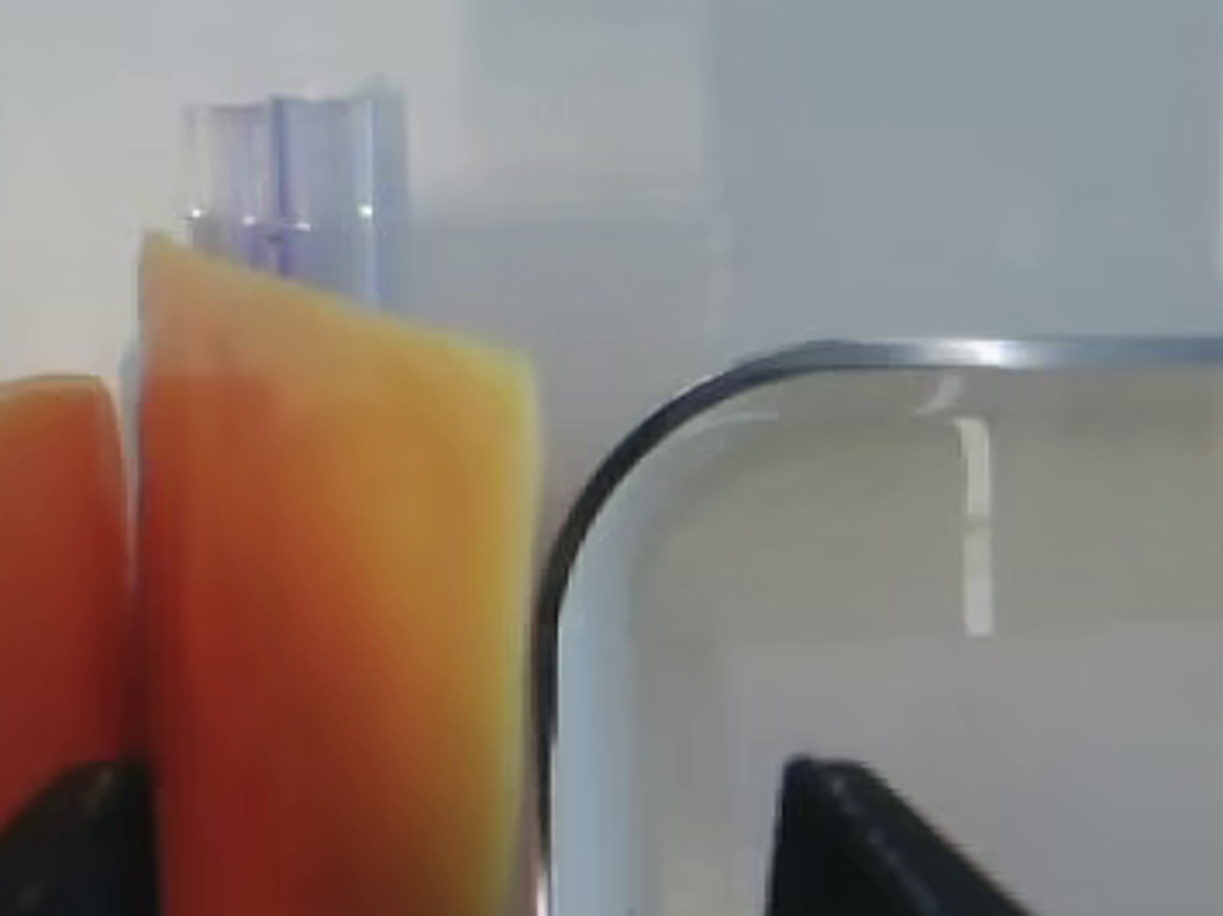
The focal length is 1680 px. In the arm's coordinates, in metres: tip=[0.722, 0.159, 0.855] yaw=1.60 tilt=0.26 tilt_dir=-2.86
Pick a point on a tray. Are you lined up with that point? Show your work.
Tray: at (1173, 614)
Going straight down, the gripper lands at: (466, 828)
Offset right in the picture ≈ 0.073 m
Offset up in the picture ≈ 0.001 m
Picture right, in the arm's axes = (cos(yaw), sin(yaw)) = (cos(1.60), sin(1.60)) = (-0.029, 1.000)
Picture up, in the arm's axes = (-sin(yaw), cos(yaw)) = (-1.000, -0.029)
Move = offset right × picture right + offset up × picture up = 0.073 × (-0.029, 1.000) + 0.001 × (-1.000, -0.029) = (-0.003, 0.073) m
Goal = tip + move = (0.722, 0.159) + (-0.003, 0.073) = (0.719, 0.232) m
Length of the move = √((-0.003)² + 0.073²) = 0.073 m
Lined up (within 0.02 m)? 0.073 ≥ 0.02, so no
